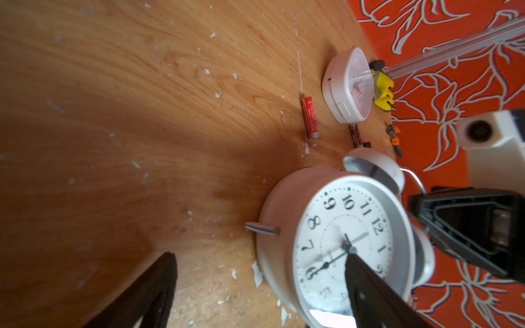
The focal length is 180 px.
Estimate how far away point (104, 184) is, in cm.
9.2
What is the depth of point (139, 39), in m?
0.111
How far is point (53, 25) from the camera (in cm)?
8.6
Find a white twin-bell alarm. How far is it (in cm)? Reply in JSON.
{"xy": [327, 227], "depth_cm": 13.9}
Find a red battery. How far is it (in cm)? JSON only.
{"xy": [311, 118], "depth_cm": 22.7}
